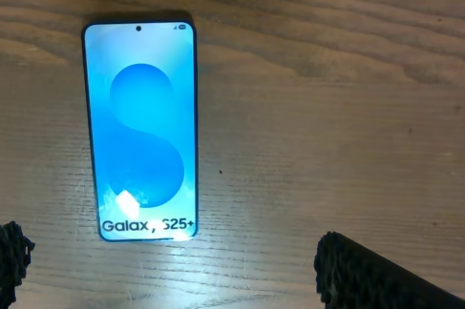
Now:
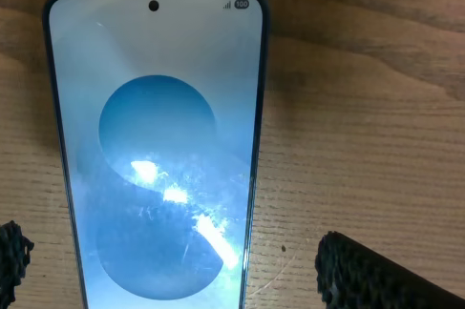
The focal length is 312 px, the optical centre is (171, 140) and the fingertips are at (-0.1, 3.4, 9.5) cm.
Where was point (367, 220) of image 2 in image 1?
[267, 151]
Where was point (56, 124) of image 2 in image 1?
[85, 96]
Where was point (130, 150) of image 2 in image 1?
[126, 109]
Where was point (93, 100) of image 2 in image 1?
[106, 81]
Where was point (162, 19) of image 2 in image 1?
[143, 35]
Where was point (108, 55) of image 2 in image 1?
[115, 54]
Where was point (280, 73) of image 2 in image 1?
[207, 64]
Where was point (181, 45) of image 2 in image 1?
[153, 48]
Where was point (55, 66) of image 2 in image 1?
[87, 62]
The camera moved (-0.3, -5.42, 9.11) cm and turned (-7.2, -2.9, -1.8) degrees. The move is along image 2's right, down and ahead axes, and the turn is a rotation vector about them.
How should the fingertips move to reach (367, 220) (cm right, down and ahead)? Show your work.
Same point in image 1: (267, 151)
Lens distortion: small
Corrected for the turn = (267, 151) rotated by (7.2, 2.9, 1.8) degrees = (285, 115)
Disparity in y = 115 - 220 = -105 px
Pixels from centre = 115 - 140 = -25 px
Depth = (focal length * move down - pixels from centre * move ahead) / disparity = (312 * (-5.42) - (-25) * 9.11) / (-105) = (-1691.04 - (-227.75)) / (-105) = -1463.29 / (-105) = 13.9 cm
Right of the camera = (x - centre x) * depth / focal length = (367 - 171) * 13.9 / 312 = 8.7 cm
Down from the camera = (y - centre y) * depth / focal length = (220 - 140) * 13.9 / 312 = 3.6 cm
From the fingertips = (right, down, depth) - fingertips = (8.7, 3.6, 13.9) - (-0.1, 3.4, 9.5) = (8.8, 0.2, 4.4) cm
Would closing now pinch that exact spot? no
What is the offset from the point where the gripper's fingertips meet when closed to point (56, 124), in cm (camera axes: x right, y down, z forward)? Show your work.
Same point in image 1: (85, 96)
Lens distortion: small
Corrected for the turn = (85, 96) rotated by (7.2, 2.9, 1.8) degrees = (102, 53)
Disparity in y = 53 - 124 = -71 px
Pixels from centre = 53 - 140 = -87 px
Depth = (focal length * move down - pixels from centre * move ahead) / disparity = (312 * (-5.42) - (-87) * 9.11) / (-71) = (-1691.04 - (-792.57)) / (-71) = -898.47 / (-71) = 12.7 cm
Right of the camera = (x - centre x) * depth / focal length = (56 - 171) * 12.7 / 312 = -4.7 cm
Down from the camera = (y - centre y) * depth / focal length = (124 - 140) * 12.7 / 312 = -0.7 cm
From the fingertips = (right, down, depth) - fingertips = (-4.7, -0.7, 12.7) - (-0.1, 3.4, 9.5) = (-4.6, -4.1, 3.2) cm
Would closing now pinch that exact spot? no
